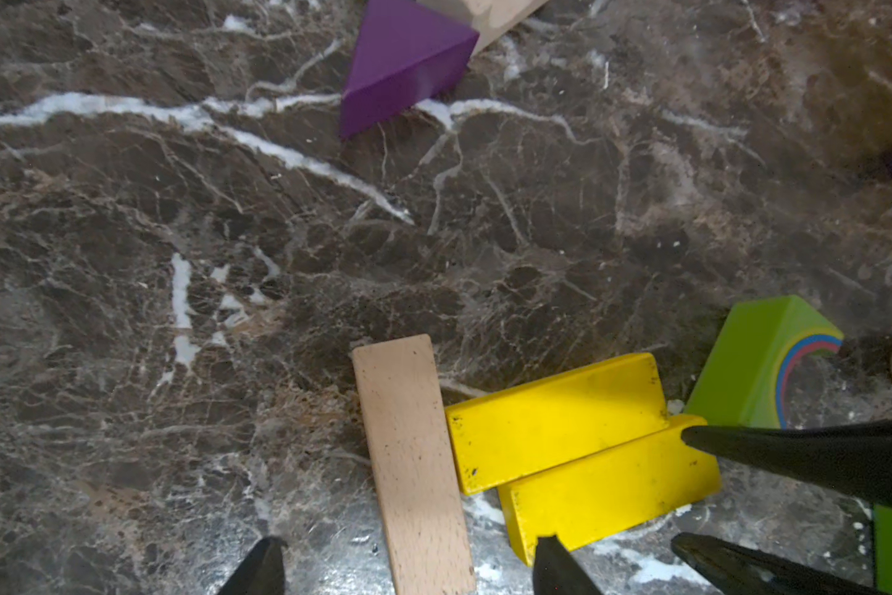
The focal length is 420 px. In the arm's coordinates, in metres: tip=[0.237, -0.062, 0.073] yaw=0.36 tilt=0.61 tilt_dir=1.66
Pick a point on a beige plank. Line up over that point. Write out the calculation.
Beige plank: pixel (417, 485)
Spot straight below the gripper: (379, 495)
Offset right in the picture ≈ 0.014 m
Offset up in the picture ≈ 0.002 m
Picture right, in the arm's axes = (cos(yaw), sin(yaw)) = (cos(0.36), sin(0.36)) = (0.936, 0.352)
Picture up, in the arm's axes = (-sin(yaw), cos(yaw)) = (-0.352, 0.936)
Move = offset right × picture right + offset up × picture up = 0.014 × (0.936, 0.352) + 0.002 × (-0.352, 0.936) = (0.012, 0.007) m
New position = tip + move = (0.237, -0.062) + (0.012, 0.007) = (0.249, -0.055) m
Distance to move = √(0.012² + 0.007²) = 0.014 m
Lined up before the move (within 0.02 m)? 0.014 < 0.02, so yes
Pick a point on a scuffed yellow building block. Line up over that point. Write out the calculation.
Scuffed yellow building block: pixel (524, 429)
Spot straight below the gripper: (379, 495)
Offset right in the picture ≈ 0.055 m
Offset up in the picture ≈ 0.020 m
Picture right, in the arm's axes = (cos(yaw), sin(yaw)) = (cos(0.36), sin(0.36)) = (0.936, 0.352)
Picture up, in the arm's axes = (-sin(yaw), cos(yaw)) = (-0.352, 0.936)
Move = offset right × picture right + offset up × picture up = 0.055 × (0.936, 0.352) + 0.020 × (-0.352, 0.936) = (0.044, 0.038) m
New position = tip + move = (0.237, -0.062) + (0.044, 0.038) = (0.281, -0.024) m
Distance to move = √(0.044² + 0.038²) = 0.058 m
Lined up before the move (within 0.02 m)? 0.058 ≥ 0.02, so no
